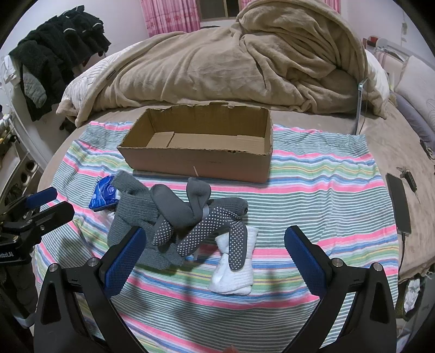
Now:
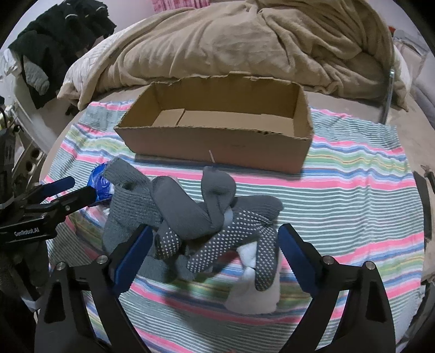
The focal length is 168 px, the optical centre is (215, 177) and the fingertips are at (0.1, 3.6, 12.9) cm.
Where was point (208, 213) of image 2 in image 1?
[191, 209]
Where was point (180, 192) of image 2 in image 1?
[172, 194]
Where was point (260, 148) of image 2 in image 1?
[232, 163]
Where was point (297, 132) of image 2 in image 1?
[265, 149]
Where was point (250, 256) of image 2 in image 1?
[225, 244]
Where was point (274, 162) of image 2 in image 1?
[244, 174]
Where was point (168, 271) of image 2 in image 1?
[162, 258]
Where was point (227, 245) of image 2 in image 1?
[206, 232]
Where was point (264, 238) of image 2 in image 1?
[234, 228]
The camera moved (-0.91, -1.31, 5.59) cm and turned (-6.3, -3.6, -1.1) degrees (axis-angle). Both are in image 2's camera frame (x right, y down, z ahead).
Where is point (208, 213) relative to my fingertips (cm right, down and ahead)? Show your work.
In image 1: (191, 209)
Lens distortion: small
With the camera's turn undone = (191, 209) rotated by (6.3, 3.6, 1.1) degrees = (202, 190)
Disparity in y = 190 - 213 = -23 px
Pixels from centre = 190 - 177 = 13 px
Depth = (focal length * move down - pixels from centre * move ahead) / disparity = (168 * (-1.31) - 13 * 5.59) / (-23) = (-220.08 - 72.67) / (-23) = -292.75 / (-23) = 12.7 cm
Right of the camera = (x - centre x) * depth / focal length = (208 - 215) * 12.7 / 168 = -0.5 cm
Down from the camera = (y - centre y) * depth / focal length = (213 - 177) * 12.7 / 168 = 2.7 cm
Offset = (right, down, depth) - fingertips = (-0.5, 2.7, 12.7) - (0.1, 3.6, 12.9) = (-0.6, -0.9, -0.2) cm
Would closing now pinch that exact spot? yes
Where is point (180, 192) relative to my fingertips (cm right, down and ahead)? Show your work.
In image 1: (172, 194)
Lens distortion: small
With the camera's turn undone = (172, 194) rotated by (6.3, 3.6, 1.1) degrees = (183, 175)
Disparity in y = 175 - 192 = -17 px
Pixels from centre = 175 - 177 = -2 px
Depth = (focal length * move down - pixels from centre * move ahead) / disparity = (168 * (-1.31) - (-2) * 5.59) / (-17) = (-220.08 - (-11.18)) / (-17) = -208.9 / (-17) = 12.3 cm
Right of the camera = (x - centre x) * depth / focal length = (180 - 215) * 12.3 / 168 = -2.6 cm
Down from the camera = (y - centre y) * depth / focal length = (192 - 177) * 12.3 / 168 = 1.1 cm
Offset = (right, down, depth) - fingertips = (-2.6, 1.1, 12.3) - (0.1, 3.6, 12.9) = (-2.7, -2.5, -0.6) cm
Would closing now pinch that exact spot? no
